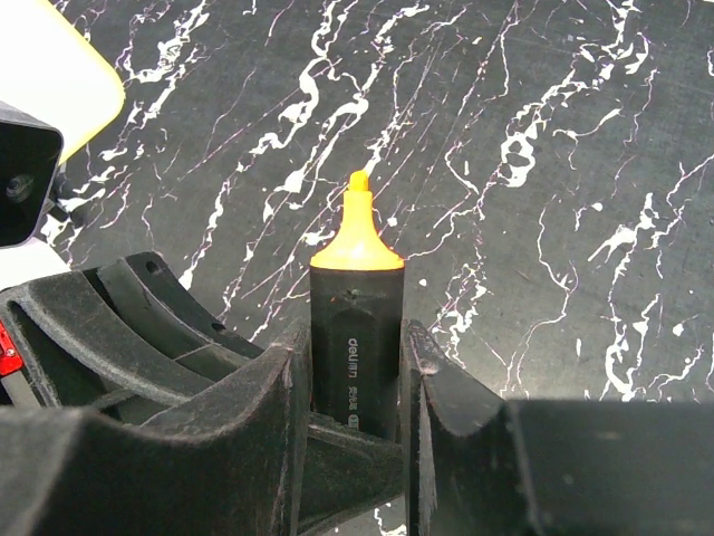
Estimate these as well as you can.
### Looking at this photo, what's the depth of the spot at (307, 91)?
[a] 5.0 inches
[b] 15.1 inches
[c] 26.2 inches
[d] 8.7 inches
[b] 15.1 inches

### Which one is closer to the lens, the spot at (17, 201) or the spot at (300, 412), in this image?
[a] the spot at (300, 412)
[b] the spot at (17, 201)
[a] the spot at (300, 412)

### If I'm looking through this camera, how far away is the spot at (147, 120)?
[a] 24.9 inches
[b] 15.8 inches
[b] 15.8 inches

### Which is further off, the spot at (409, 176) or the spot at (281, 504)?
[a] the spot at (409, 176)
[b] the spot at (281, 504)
[a] the spot at (409, 176)

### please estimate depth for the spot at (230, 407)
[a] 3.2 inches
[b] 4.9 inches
[a] 3.2 inches

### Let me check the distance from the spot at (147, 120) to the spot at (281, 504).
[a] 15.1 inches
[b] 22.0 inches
[a] 15.1 inches

